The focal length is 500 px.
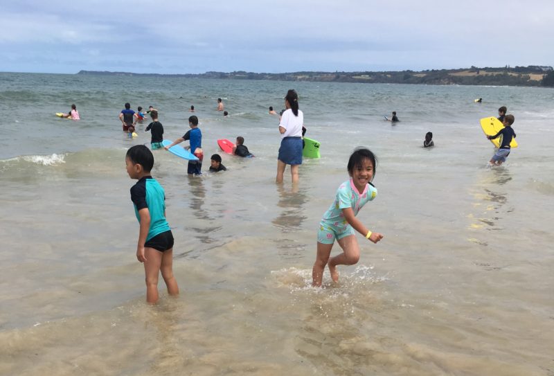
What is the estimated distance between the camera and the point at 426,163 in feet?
40.7

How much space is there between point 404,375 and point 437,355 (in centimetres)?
34

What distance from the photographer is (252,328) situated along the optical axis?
366cm

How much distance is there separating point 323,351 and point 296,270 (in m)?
1.56

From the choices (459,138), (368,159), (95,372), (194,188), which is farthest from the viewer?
(459,138)

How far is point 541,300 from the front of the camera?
13.6 ft

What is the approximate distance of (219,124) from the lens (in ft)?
77.6

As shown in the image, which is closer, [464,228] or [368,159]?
[368,159]

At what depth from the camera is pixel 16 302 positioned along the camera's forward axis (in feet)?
13.5

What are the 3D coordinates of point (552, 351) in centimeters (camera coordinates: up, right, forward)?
(-107, 181, 332)

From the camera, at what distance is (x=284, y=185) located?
943 centimetres

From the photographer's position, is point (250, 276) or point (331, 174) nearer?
point (250, 276)

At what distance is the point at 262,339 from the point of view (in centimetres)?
349

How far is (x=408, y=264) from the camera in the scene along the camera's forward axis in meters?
5.02

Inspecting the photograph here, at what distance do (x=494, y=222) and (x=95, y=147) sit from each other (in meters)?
10.8

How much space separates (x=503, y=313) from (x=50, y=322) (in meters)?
3.43

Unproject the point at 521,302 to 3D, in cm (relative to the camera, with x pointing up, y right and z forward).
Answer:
(-93, 200, 411)

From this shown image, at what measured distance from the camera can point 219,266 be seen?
5.01m

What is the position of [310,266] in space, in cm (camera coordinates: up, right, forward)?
(-78, 33, 496)

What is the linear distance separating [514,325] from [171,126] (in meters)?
19.7

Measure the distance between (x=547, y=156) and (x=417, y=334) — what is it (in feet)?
38.3

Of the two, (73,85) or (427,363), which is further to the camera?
(73,85)

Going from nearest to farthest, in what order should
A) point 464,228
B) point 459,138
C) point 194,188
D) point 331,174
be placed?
point 464,228 < point 194,188 < point 331,174 < point 459,138
